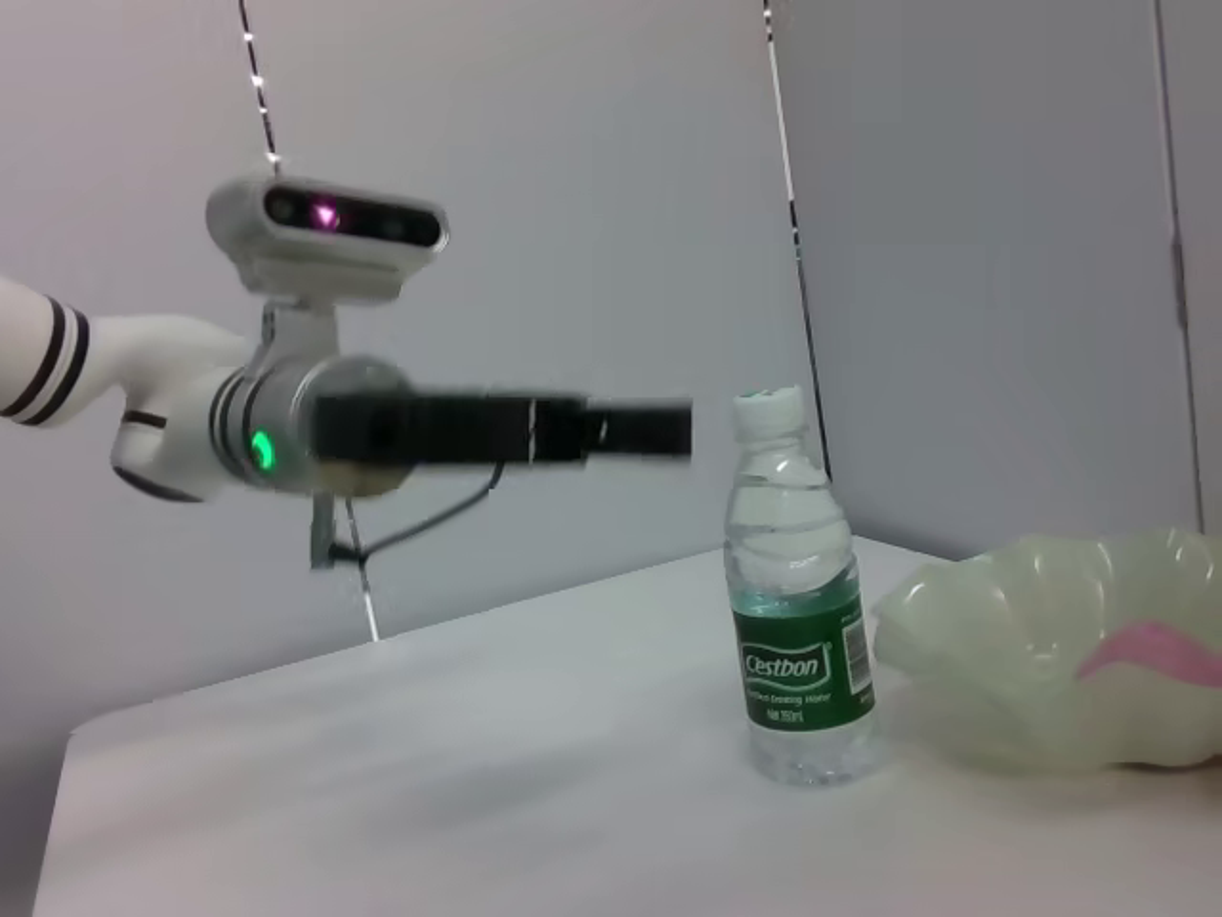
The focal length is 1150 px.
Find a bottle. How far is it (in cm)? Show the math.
Location: (791, 564)
Edge pixels: (766, 393), (821, 784)
Apparent size = √((821 - 766)² + (784 - 393)²) = 395 px
True size ≈ 17.8 cm
Depth = focal length · true size / apparent size = 1150 · 17.8 / 395 = 51.8 cm
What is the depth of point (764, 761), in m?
0.538
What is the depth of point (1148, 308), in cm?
63.5
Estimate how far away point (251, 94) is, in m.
0.829
